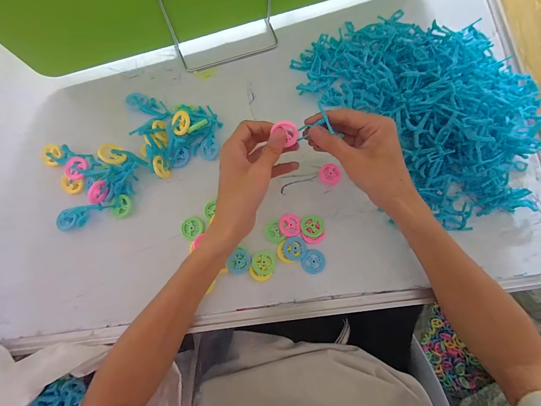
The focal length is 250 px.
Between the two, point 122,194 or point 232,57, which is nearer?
point 122,194

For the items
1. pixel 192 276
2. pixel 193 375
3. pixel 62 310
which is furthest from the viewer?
pixel 193 375

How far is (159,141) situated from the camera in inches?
13.03

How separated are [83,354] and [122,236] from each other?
14.2cm

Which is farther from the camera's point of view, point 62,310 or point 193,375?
point 193,375

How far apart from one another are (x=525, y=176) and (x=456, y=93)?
176mm

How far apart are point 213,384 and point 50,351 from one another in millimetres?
213

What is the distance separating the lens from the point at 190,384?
444mm

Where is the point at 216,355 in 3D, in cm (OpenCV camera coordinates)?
(-10.7, 30.2, 49.4)

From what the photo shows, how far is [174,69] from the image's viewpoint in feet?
1.234

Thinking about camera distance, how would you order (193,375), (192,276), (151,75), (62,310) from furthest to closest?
(193,375) → (151,75) → (62,310) → (192,276)

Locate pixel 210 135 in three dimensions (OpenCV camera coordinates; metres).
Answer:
(-0.083, -0.093, 0.344)

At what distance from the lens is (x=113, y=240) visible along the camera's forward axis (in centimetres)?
34.2

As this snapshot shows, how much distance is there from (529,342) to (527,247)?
0.452 ft

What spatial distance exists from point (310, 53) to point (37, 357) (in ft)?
1.663

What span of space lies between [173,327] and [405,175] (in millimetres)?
280

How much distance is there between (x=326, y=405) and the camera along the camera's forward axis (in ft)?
1.037

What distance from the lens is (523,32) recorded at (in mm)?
1020

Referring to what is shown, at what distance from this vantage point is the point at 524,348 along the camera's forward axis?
25.2 centimetres

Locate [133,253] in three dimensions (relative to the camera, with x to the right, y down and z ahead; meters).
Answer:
(-0.199, 0.073, 0.362)

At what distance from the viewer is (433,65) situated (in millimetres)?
343

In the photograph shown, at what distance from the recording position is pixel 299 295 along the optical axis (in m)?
0.333

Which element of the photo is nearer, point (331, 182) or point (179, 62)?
point (331, 182)
